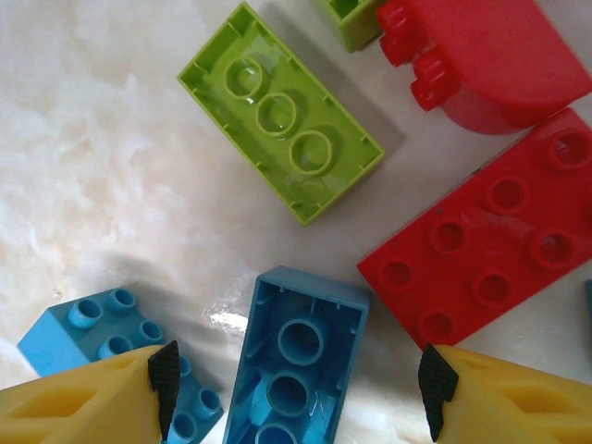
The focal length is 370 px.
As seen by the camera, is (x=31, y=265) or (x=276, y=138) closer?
(x=276, y=138)

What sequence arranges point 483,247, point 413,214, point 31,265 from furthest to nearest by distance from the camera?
point 31,265 → point 413,214 → point 483,247

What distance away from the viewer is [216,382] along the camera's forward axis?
13.3cm

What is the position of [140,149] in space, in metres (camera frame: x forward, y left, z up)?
(0.137, 0.059, 0.029)

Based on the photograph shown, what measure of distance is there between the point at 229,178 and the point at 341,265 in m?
0.049

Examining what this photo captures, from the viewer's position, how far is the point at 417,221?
95 mm

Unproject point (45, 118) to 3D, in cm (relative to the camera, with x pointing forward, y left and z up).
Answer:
(14.8, 10.3, 4.4)

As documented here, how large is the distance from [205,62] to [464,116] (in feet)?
0.261

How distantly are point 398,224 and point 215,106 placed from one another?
7.0 centimetres

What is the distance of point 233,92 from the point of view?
0.370 feet

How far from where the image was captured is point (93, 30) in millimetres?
140

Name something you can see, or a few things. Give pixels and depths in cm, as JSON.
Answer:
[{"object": "studded light-blue brick", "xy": [102, 324], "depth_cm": 12.3}, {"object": "upside-down green brick", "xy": [280, 125], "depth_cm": 11.3}, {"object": "upside-down blue brick", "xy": [296, 361], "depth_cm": 10.4}, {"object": "flat red brick", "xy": [490, 245], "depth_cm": 9.1}]

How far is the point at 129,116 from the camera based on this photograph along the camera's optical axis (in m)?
0.137

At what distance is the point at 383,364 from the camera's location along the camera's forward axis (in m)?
0.116

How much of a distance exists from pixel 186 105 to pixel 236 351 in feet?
0.296

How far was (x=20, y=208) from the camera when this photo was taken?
0.506 ft

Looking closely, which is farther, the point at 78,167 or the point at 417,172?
the point at 78,167

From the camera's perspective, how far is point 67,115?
145 millimetres
